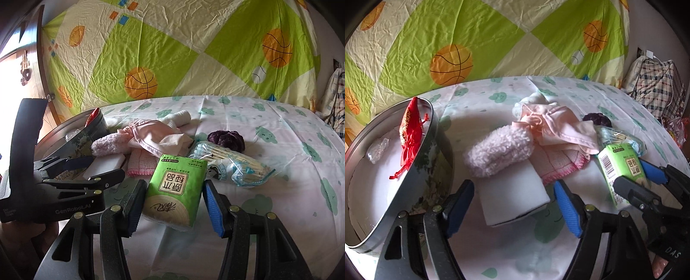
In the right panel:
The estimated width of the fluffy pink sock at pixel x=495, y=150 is 0.035 m.
